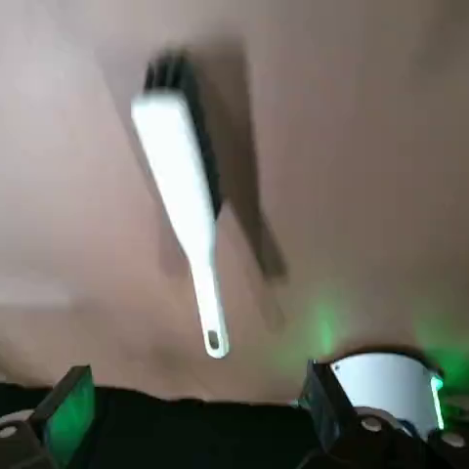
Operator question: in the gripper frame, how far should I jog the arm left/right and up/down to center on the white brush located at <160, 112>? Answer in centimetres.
It's 3.7 centimetres to the left and 12.7 centimetres up in the gripper's frame.
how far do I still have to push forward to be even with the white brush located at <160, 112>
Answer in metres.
It's 0.123 metres.
